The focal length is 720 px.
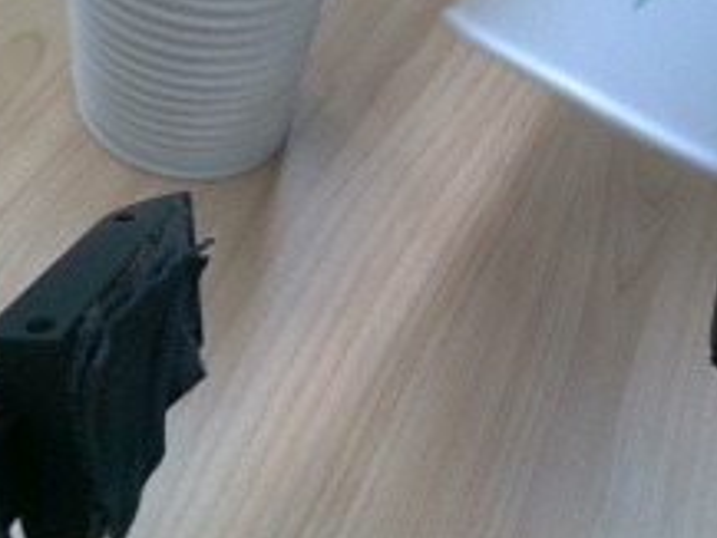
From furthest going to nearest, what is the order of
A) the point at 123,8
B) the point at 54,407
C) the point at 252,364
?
the point at 252,364
the point at 123,8
the point at 54,407

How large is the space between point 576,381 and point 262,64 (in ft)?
0.451

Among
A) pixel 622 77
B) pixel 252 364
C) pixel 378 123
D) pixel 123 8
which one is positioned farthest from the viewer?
pixel 378 123

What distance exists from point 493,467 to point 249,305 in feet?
0.279

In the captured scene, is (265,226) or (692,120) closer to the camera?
(692,120)

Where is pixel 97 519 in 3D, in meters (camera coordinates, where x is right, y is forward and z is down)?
(-0.026, 0.073, 0.025)

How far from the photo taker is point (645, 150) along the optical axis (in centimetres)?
29.4

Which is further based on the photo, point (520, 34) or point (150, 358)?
point (520, 34)

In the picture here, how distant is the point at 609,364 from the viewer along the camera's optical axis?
0.772 feet

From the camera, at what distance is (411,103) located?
0.896 ft

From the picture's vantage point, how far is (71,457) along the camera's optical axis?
7.0 cm

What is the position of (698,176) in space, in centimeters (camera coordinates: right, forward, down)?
(14.3, 29.3, -3.9)

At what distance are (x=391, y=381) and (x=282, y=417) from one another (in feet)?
0.113

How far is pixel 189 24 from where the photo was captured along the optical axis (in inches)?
7.01

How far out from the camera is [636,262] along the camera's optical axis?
0.856 ft

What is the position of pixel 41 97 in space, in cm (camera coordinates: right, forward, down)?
(-10.3, 23.4, -5.6)

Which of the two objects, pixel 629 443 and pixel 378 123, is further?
pixel 378 123

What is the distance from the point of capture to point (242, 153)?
8.99 inches

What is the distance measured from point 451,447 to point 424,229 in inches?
2.93

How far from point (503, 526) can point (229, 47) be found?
149mm

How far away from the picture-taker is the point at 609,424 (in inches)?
8.82

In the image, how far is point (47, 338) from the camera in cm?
6.6

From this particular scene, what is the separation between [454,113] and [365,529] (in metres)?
0.158
